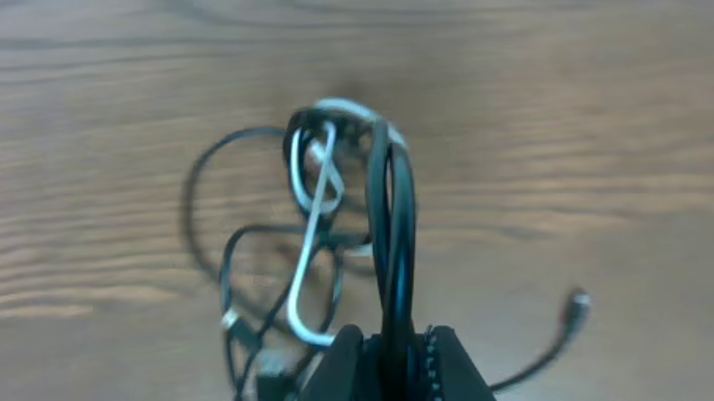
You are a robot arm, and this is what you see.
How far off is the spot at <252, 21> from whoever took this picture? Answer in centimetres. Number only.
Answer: 44
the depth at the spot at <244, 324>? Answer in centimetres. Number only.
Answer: 38
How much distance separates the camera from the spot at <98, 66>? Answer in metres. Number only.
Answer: 0.44
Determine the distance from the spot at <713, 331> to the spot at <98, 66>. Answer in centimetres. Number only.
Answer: 52
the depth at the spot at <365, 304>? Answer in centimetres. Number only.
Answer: 38
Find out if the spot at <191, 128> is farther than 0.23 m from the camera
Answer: yes
